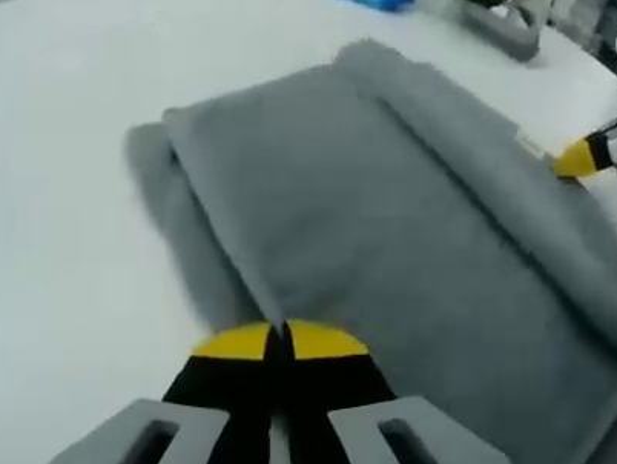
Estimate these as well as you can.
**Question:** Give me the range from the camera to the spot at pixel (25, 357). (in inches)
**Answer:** The camera is 4.0 inches from the spot at pixel (25, 357).

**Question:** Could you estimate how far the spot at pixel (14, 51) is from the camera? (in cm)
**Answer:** Close to 25.7 centimeters.

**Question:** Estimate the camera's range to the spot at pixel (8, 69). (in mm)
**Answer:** Roughly 230 millimeters.

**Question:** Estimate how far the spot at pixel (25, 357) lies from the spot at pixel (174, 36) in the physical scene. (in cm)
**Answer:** Looks like 34.6 centimeters.

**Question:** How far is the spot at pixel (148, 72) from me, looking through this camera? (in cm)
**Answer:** Close to 24.4 centimeters.

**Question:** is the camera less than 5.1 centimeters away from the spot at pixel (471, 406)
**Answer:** no

